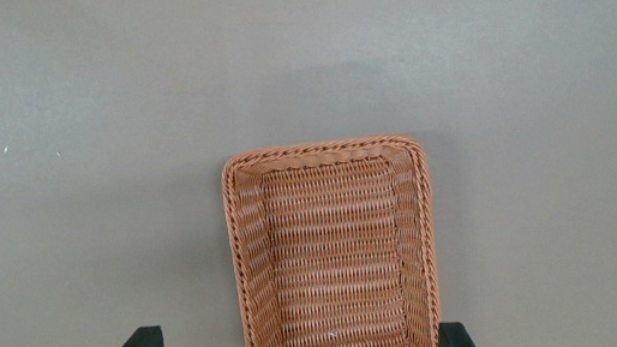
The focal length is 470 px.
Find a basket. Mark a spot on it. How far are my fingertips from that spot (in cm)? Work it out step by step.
Where the fingertips would meet: at (302, 331), depth ≈ 16.4 cm
Basket: at (328, 220), depth ≈ 60.8 cm
Ahead = object depth − fingertip depth = 60.8 − 16.4 = 44.4 cm
Right of the fingertips ≈ 0.4 cm
Down from the fingertips ≈ 1.5 cm
Straight-line distance = √(ahead² + right² + down²) = √(44.4² + 0.4² + 1.5²) = 44.4 cm
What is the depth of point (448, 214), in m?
0.606
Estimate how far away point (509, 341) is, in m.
0.630
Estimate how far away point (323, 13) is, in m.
0.576
